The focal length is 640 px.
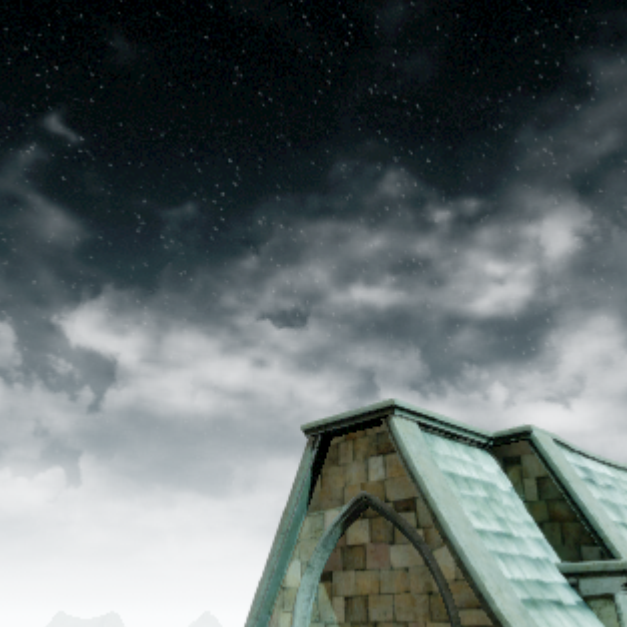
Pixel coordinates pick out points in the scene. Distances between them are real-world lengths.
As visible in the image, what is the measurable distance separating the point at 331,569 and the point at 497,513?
3.45 m

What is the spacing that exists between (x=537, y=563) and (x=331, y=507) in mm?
3952

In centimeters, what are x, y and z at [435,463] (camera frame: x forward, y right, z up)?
(1170, 221, -302)

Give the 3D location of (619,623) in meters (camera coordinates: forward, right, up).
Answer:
(11.15, 5.34, -5.69)

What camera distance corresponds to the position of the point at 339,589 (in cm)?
1230

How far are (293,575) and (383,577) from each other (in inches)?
83.9

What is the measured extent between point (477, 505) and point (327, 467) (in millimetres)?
3072

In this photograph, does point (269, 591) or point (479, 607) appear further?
point (269, 591)

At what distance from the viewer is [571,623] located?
10.6 m

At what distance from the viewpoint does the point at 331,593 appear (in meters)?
12.4

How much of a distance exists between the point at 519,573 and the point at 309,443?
15.2 feet

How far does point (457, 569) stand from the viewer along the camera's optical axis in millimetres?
10428

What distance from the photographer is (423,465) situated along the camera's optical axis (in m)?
11.3

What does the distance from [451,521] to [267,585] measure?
4580 mm

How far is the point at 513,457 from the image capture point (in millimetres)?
13809

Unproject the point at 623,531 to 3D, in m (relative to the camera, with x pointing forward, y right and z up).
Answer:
(12.75, 6.13, -4.62)

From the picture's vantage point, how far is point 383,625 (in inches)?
448

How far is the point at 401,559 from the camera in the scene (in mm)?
11562

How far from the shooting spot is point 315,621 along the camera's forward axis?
490 inches
